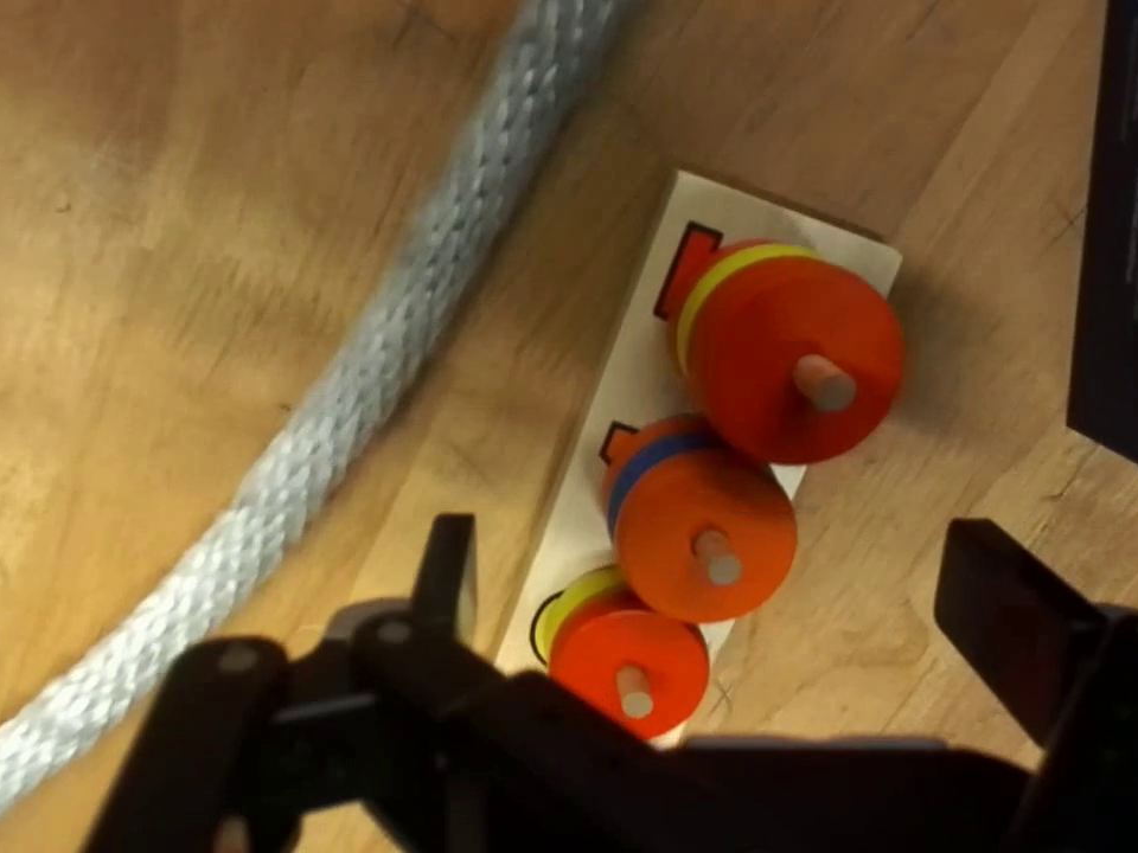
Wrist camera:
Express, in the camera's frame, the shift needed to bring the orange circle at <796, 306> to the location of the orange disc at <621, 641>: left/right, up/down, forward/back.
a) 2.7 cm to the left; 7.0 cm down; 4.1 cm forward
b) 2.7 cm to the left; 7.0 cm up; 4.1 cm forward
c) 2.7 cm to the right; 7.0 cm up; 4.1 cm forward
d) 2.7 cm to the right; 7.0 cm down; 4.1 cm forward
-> a
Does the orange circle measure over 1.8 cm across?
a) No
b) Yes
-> b
